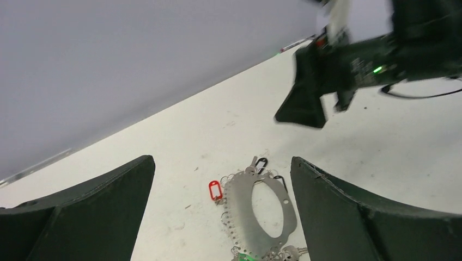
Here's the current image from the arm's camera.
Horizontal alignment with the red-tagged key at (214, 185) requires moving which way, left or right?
left
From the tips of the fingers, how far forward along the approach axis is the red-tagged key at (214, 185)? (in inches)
5.5
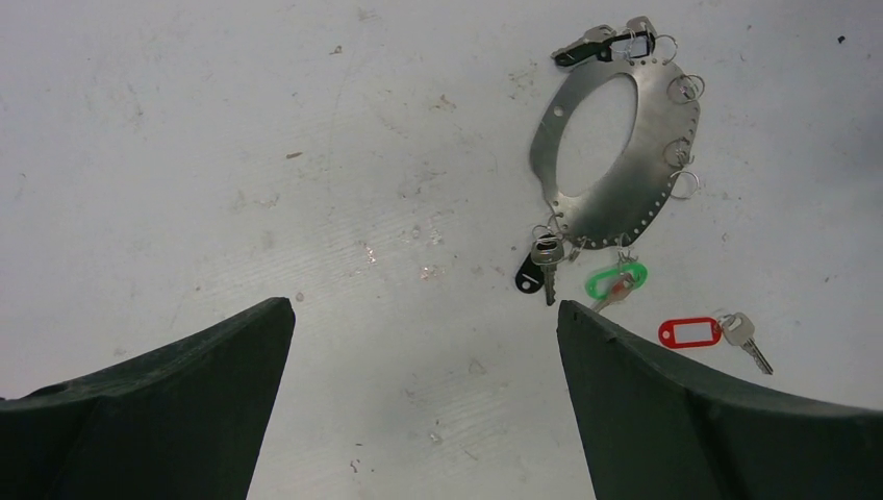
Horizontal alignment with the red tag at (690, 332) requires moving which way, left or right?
right
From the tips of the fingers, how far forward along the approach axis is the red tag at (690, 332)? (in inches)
3.7
